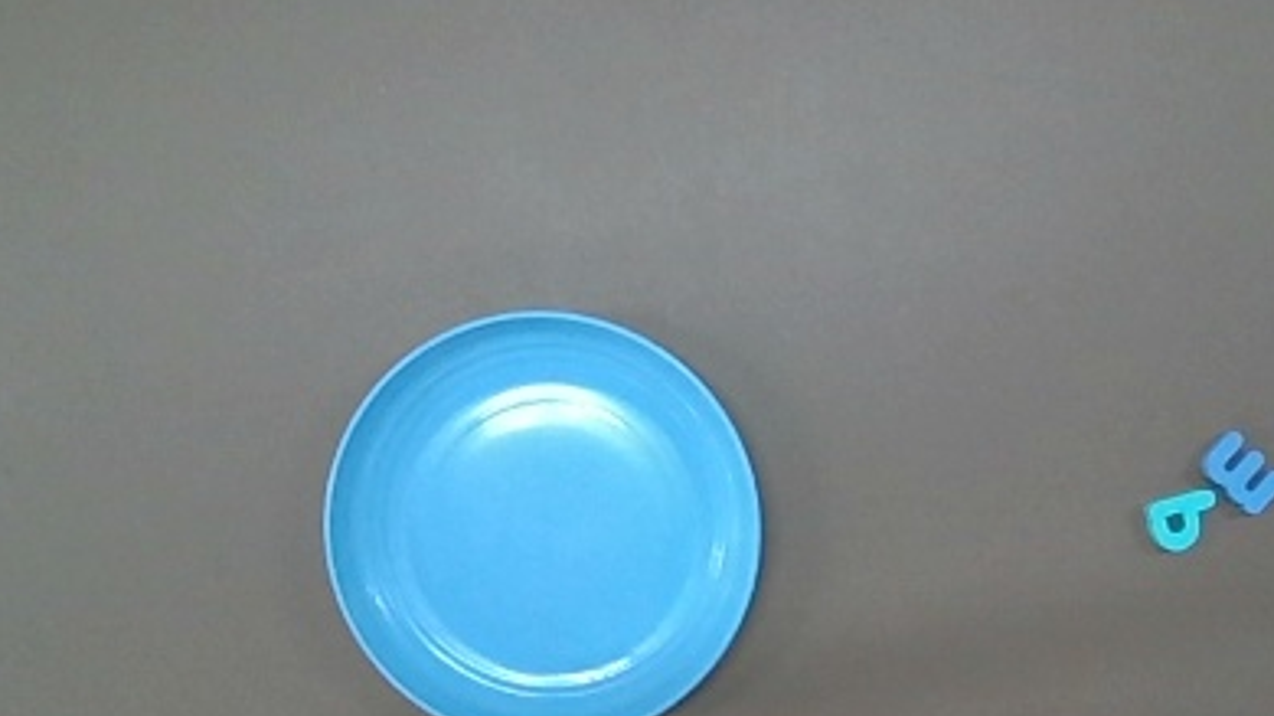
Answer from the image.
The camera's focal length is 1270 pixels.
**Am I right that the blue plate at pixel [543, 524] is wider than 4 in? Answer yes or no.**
yes

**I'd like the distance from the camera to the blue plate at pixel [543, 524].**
roughly 59.1 cm

